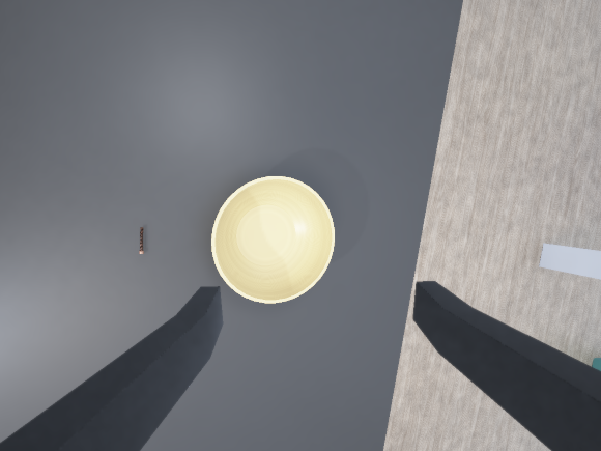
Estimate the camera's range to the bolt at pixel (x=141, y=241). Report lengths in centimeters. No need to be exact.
27
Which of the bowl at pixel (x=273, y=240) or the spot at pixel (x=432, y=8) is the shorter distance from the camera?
bowl at pixel (x=273, y=240)
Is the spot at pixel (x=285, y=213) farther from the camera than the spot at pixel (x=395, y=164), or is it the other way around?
spot at pixel (x=395, y=164)
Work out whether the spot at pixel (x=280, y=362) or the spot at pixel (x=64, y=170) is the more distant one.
spot at pixel (x=280, y=362)
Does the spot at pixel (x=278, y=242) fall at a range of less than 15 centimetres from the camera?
no
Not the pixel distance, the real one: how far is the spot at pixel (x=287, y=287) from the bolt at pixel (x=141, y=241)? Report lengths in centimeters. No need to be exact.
15
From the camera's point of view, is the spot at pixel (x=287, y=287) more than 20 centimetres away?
yes
